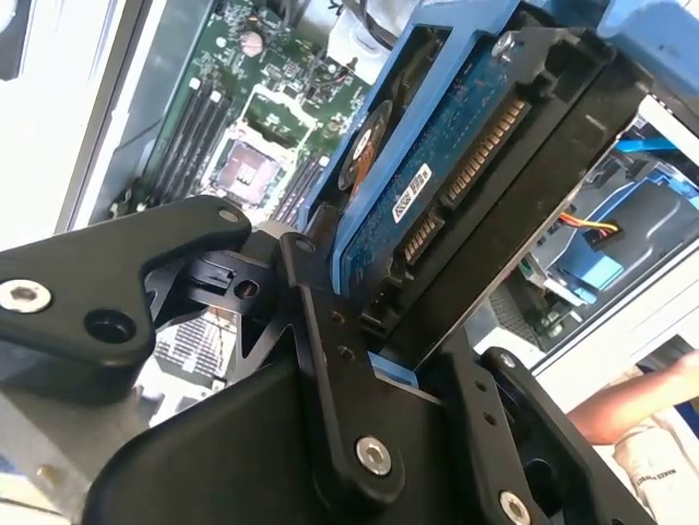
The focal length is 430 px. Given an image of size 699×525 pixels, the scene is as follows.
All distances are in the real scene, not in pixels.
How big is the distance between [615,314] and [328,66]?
33.7 cm

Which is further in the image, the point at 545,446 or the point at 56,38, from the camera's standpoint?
the point at 56,38

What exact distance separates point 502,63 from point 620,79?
22 millimetres

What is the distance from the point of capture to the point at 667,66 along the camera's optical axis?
69mm

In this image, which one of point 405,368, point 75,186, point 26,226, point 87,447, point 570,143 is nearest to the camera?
point 87,447

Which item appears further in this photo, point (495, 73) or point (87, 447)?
point (495, 73)

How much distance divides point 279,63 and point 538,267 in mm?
297

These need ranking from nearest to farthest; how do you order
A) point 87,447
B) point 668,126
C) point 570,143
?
point 87,447 → point 570,143 → point 668,126

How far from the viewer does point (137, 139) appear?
1.214 feet

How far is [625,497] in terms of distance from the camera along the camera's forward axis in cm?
8.7

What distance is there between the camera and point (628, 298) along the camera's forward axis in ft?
1.169

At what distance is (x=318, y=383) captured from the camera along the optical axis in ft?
0.233

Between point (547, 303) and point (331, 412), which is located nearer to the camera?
point (331, 412)

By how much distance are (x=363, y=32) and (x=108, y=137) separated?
19.0 cm

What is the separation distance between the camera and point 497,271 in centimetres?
9.0

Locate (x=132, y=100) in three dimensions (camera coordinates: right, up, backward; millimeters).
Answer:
(-140, 107, -276)

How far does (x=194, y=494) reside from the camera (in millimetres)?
54

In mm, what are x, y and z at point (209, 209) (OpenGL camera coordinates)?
(-33, 13, -100)

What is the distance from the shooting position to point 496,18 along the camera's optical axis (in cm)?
9.4

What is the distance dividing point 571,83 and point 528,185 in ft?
0.061

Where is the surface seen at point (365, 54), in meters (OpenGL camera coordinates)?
(0.011, 0.156, -0.316)

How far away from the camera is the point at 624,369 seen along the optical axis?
0.402 m

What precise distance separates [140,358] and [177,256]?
27 mm
